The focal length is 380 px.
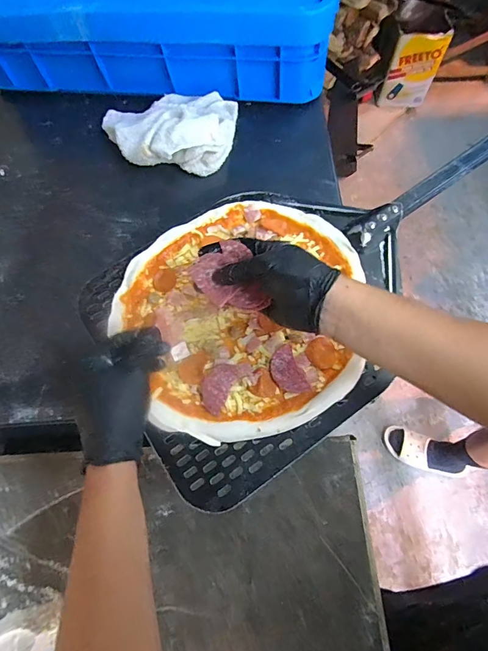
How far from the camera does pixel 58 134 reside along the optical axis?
651mm

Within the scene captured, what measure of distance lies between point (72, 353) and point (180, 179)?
0.31 metres

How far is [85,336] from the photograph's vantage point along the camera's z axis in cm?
49.9

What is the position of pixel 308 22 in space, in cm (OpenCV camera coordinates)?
(8.9, -41.4, 51.6)

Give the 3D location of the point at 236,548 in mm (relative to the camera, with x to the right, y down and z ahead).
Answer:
(-10, 302, 512)

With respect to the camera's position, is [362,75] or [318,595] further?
[362,75]

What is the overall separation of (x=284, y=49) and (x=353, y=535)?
69.3cm

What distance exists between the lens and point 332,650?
1.534ft

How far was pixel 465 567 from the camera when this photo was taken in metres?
1.29

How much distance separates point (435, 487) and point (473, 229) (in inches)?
45.87

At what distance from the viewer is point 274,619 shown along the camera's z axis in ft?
1.59

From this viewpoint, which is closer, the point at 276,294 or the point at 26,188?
the point at 276,294

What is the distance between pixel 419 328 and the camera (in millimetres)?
326

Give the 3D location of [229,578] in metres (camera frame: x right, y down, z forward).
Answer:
(-0.019, 0.336, 0.502)

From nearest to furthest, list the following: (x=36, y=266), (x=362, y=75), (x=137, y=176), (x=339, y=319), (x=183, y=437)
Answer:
(x=339, y=319) < (x=183, y=437) < (x=36, y=266) < (x=137, y=176) < (x=362, y=75)

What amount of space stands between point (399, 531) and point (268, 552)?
104.8cm

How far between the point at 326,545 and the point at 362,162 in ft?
5.92

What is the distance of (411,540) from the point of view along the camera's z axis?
51.74 inches

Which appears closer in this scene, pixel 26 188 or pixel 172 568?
pixel 172 568

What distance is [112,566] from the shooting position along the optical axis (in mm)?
297

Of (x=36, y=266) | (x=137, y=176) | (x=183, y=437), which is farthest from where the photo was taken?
(x=137, y=176)

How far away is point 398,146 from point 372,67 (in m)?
0.38

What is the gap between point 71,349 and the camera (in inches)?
19.40
